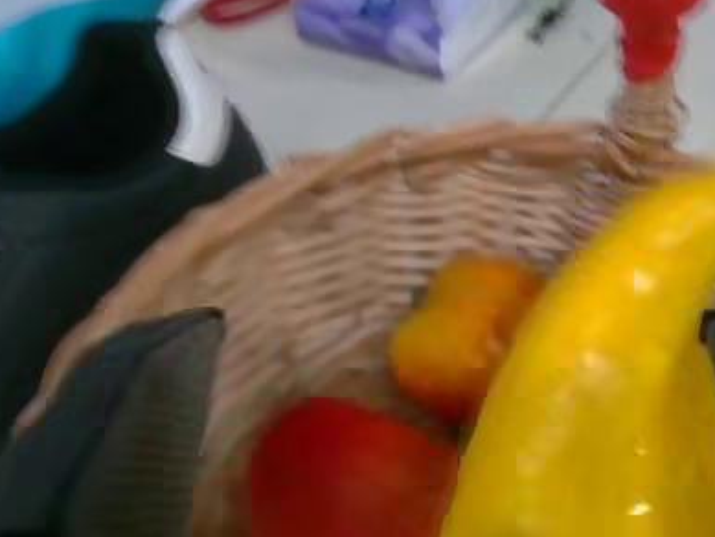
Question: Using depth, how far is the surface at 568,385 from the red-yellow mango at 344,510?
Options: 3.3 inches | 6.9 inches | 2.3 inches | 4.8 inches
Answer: 3.3 inches

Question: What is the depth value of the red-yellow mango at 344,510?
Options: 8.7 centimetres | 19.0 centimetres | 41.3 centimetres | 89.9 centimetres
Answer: 19.0 centimetres

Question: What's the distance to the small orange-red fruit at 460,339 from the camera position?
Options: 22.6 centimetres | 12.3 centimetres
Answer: 22.6 centimetres

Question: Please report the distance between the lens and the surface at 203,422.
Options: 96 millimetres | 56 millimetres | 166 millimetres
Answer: 96 millimetres

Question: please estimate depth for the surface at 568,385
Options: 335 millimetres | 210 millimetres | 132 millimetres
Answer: 132 millimetres

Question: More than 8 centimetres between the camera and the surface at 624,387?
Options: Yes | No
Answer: Yes

